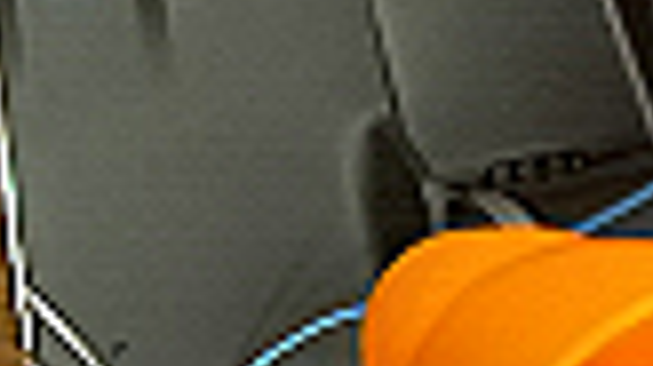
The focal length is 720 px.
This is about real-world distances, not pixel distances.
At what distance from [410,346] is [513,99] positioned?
1.190 feet

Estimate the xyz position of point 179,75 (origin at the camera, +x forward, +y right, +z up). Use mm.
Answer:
(414, -86, 63)

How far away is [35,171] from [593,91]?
36.3 cm

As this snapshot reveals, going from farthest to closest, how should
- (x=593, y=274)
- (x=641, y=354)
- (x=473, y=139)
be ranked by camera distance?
(x=473, y=139) → (x=641, y=354) → (x=593, y=274)

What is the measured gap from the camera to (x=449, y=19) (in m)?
0.47

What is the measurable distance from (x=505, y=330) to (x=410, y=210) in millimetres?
295

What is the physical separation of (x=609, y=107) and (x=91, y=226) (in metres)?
0.35

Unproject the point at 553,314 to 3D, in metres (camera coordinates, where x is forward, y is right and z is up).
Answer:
(0.123, 0.036, -0.021)

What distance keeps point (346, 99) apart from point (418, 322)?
29.0 centimetres

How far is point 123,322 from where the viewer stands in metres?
0.39

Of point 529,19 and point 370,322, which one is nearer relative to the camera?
point 370,322

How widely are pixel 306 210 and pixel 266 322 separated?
0.07 meters

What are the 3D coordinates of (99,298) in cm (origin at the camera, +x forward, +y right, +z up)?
(38.9, -12.4, -6.3)

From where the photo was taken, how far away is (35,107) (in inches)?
15.46

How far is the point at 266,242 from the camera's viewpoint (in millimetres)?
413

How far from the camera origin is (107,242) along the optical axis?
394 millimetres

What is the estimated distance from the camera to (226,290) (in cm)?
40.5

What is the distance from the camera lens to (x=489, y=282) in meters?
0.14

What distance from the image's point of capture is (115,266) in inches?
15.49

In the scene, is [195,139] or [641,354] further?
[195,139]

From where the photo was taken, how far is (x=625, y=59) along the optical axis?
1.687ft

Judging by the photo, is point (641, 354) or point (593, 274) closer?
point (593, 274)

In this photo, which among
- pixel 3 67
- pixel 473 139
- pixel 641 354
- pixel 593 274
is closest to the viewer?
pixel 593 274
